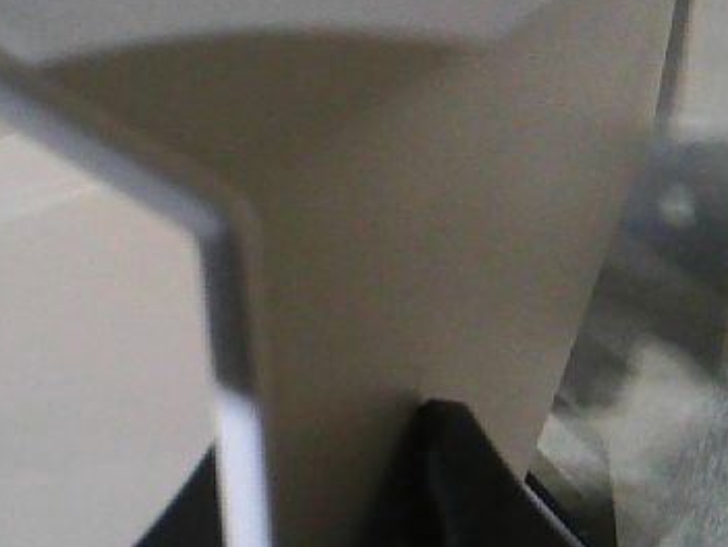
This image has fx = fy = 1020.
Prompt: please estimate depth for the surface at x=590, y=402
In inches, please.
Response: 30.2 in

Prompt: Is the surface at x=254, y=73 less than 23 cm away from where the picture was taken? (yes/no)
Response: yes

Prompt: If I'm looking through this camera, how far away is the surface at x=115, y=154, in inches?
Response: 3.2 in

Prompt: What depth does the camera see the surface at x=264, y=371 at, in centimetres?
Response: 8.6 cm

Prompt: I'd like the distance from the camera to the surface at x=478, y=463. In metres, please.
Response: 0.101 m

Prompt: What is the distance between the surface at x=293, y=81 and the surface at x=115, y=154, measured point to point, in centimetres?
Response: 3.0 cm

